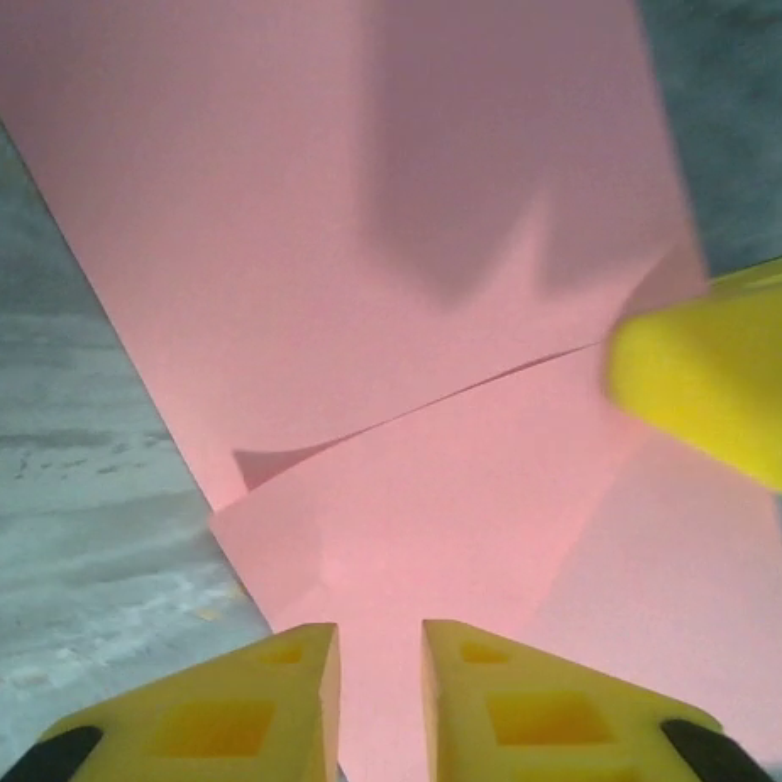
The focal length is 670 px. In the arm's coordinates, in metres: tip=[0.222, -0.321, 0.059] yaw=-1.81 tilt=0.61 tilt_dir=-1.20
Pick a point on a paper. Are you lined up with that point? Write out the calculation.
Paper: at (337, 212)
Where the gripper would land if lowered vertically: (262, 562)
Offset right in the image ≈ 0.016 m
Offset up in the image ≈ 0.069 m
Image right, in the arm's axes = (cos(yaw), sin(yaw)) = (cos(-1.81), sin(-1.81)) = (-0.237, -0.972)
Image up, in the arm's axes = (-sin(yaw), cos(yaw)) = (0.972, -0.237)
Move = offset right · image right + offset up · image up = 0.016 · (-0.237, -0.972) + 0.069 · (0.972, -0.237) = (0.063, -0.032) m
Goal = tip + move = (0.222, -0.321) + (0.063, -0.032) = (0.285, -0.353) m
Distance to move = √(0.063² + (-0.032)²) = 0.071 m
Lined up (within 0.02 m)? 0.071 ≥ 0.02, so no
